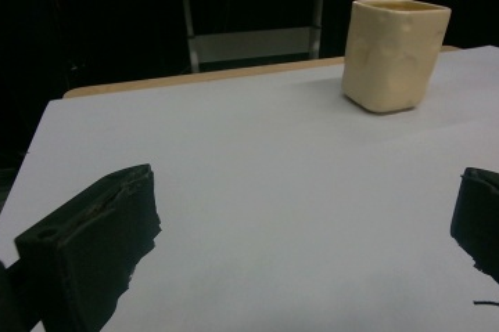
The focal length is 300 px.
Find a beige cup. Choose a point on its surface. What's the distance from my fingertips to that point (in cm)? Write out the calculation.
Where the fingertips would meet: pixel (301, 186), depth ~ 11.4 cm
Beige cup: pixel (397, 28), depth ~ 29.4 cm
Ahead = object depth - fingertip depth = 29.4 - 11.4 = 18.0 cm
Right of the fingertips ~ 11.0 cm
Down from the fingertips ~ -14.4 cm
Total distance = sqrt(ahead**2 + right**2 + down**2) = sqrt(18.0**2 + 11.0**2 + (-14.4)**2) = 25.5 cm
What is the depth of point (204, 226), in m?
0.210
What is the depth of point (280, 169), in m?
0.265
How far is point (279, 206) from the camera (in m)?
0.226
